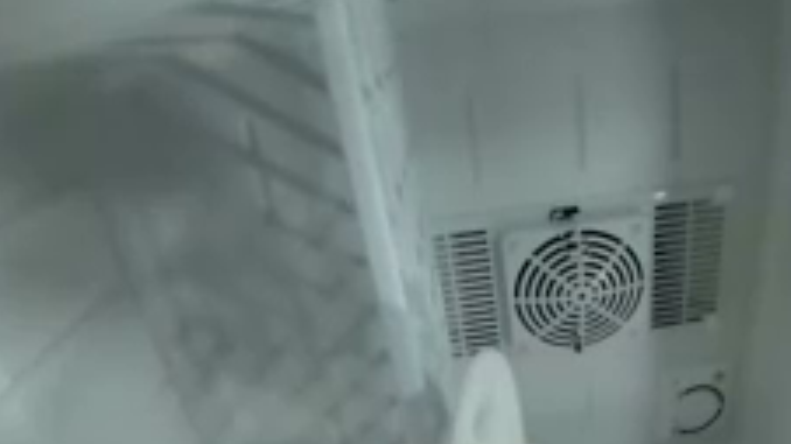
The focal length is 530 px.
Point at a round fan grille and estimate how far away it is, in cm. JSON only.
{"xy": [579, 284], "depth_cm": 30.9}
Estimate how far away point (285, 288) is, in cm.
31.2
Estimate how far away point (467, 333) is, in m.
0.333
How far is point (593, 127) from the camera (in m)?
0.279
